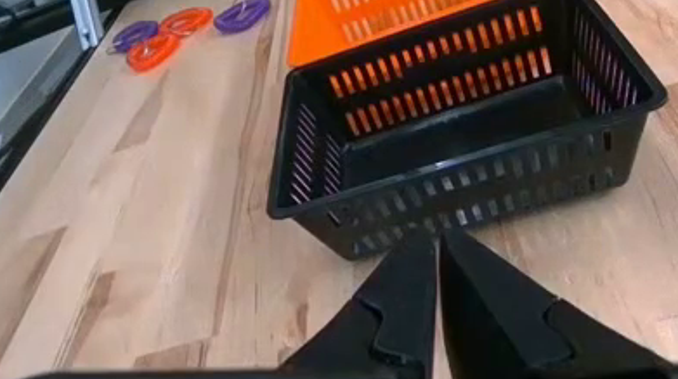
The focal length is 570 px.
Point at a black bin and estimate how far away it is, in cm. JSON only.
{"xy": [467, 123], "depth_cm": 30.3}
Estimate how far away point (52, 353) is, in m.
0.279
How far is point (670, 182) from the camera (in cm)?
23.1
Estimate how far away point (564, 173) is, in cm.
22.0
